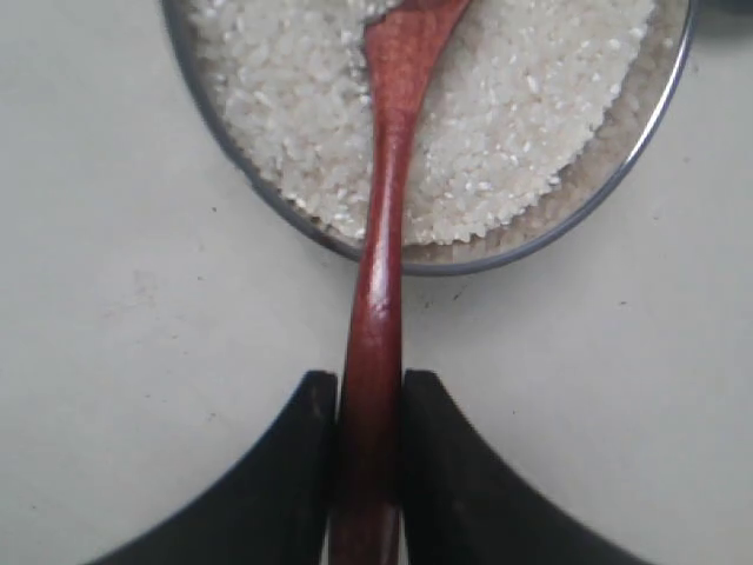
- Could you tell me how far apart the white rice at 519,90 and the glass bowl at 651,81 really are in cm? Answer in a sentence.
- The Euclidean distance from the white rice at 519,90 to the glass bowl at 651,81 measures 4 cm.
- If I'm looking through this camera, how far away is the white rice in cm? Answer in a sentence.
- In camera coordinates, the white rice has a depth of 16 cm.
